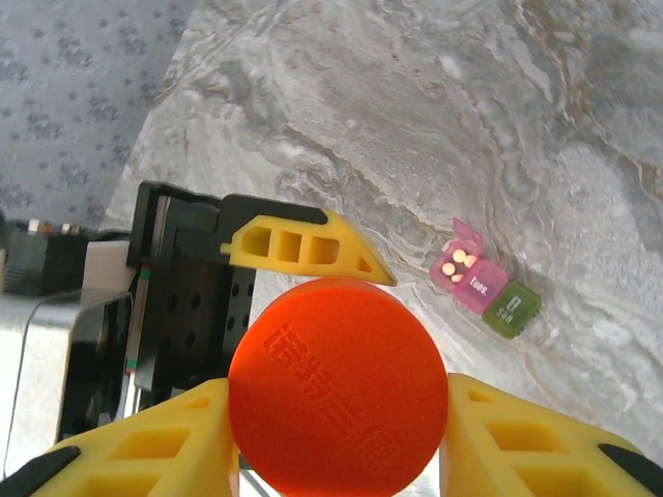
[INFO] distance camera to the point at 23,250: 10 cm
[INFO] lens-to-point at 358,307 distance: 9 cm
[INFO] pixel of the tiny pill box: 486,289
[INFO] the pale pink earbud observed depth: not in view
